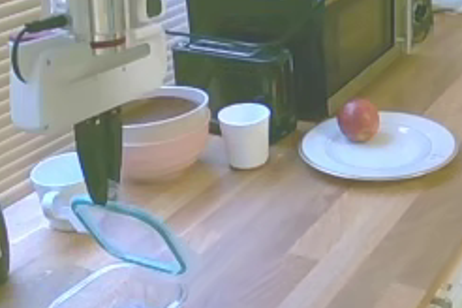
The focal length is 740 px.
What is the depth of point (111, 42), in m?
0.690
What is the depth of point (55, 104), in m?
0.653
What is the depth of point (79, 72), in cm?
67.9
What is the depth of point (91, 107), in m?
0.698
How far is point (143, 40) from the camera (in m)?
0.759
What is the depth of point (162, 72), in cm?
79.3
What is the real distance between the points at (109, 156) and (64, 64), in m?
0.124
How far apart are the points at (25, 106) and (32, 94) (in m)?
0.014
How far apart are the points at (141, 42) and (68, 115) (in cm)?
12.8
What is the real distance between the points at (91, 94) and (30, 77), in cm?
7.3
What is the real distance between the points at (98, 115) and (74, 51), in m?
0.079
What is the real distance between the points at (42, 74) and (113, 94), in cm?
10.1
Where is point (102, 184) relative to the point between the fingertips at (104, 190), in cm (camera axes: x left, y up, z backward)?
-0.2, 0.6, 1.6
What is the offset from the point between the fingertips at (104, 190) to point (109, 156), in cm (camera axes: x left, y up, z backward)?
-1.0, 3.5, 1.6
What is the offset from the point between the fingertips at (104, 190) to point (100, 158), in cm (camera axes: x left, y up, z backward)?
-0.4, 3.3, 3.3
